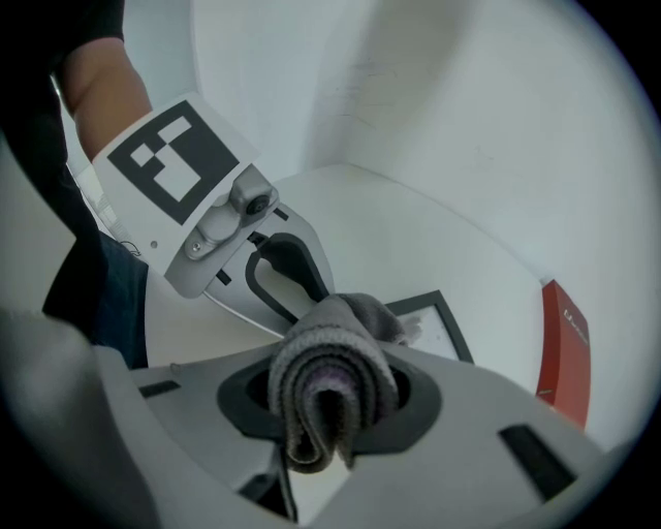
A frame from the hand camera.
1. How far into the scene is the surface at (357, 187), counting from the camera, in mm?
Approx. 354 mm
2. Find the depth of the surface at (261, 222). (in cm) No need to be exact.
Approx. 12 cm
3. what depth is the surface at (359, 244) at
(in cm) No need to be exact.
Approx. 23 cm
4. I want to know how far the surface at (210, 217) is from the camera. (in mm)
Approx. 86 mm
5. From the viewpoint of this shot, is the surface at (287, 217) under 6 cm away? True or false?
False
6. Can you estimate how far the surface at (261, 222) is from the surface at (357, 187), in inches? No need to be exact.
Approx. 12 in
